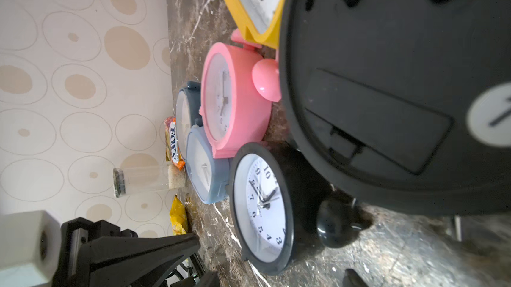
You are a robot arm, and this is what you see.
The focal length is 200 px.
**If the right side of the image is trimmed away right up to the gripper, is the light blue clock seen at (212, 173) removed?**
no

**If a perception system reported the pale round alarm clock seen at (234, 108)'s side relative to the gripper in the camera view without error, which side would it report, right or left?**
left

